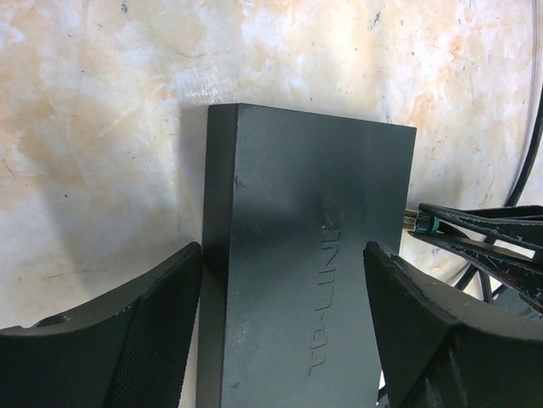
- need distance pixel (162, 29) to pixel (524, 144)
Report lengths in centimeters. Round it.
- 30 centimeters
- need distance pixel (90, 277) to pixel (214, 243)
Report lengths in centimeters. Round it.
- 5 centimeters
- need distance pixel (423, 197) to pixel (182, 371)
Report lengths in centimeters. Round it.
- 18 centimeters
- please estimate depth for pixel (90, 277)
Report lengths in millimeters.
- 134 millimeters
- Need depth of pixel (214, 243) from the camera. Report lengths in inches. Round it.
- 6 inches
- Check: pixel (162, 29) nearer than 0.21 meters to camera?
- yep
